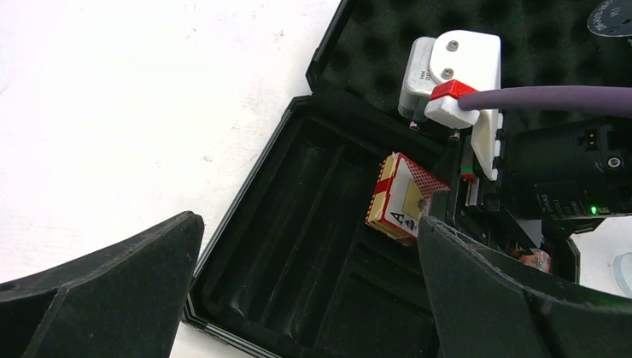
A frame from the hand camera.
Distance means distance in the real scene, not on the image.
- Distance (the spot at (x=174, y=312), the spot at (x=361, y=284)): 23 centimetres.
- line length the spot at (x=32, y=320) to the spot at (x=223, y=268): 21 centimetres.
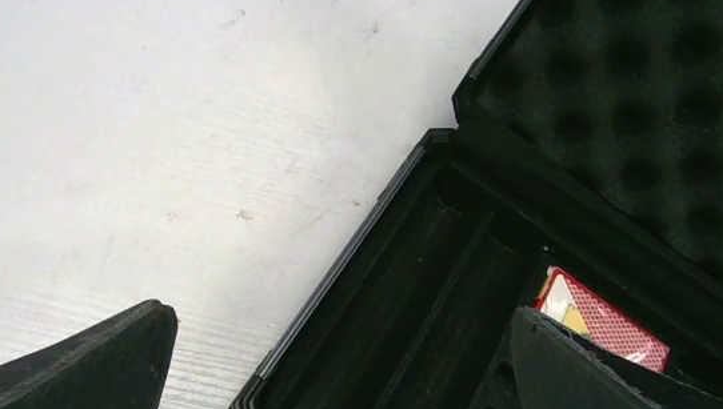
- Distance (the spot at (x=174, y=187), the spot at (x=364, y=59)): 17 centimetres.
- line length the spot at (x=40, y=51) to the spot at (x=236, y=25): 12 centimetres.
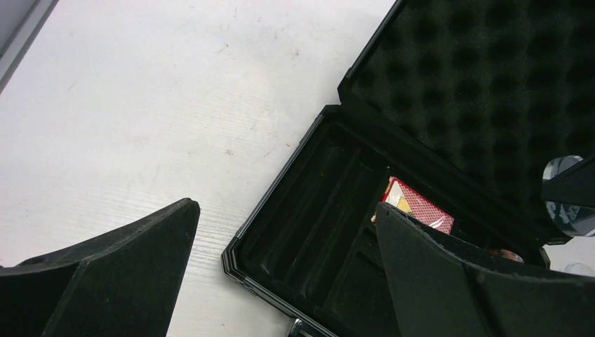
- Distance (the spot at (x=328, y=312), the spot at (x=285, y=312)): 5 centimetres.
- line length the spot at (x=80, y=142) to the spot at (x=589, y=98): 51 centimetres.
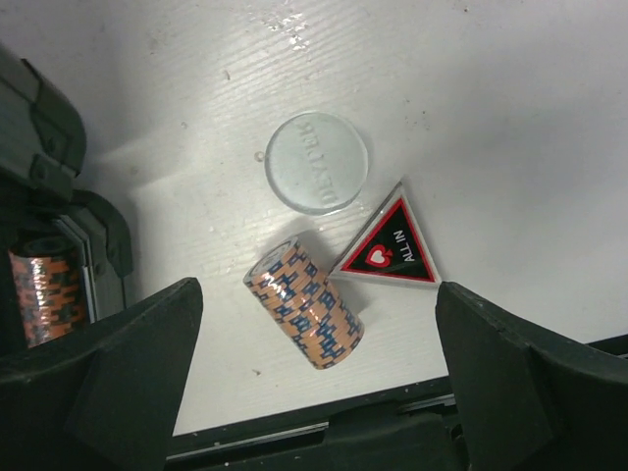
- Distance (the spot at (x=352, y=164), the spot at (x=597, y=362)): 18 centimetres.
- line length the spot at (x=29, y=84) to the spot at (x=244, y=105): 10 centimetres.
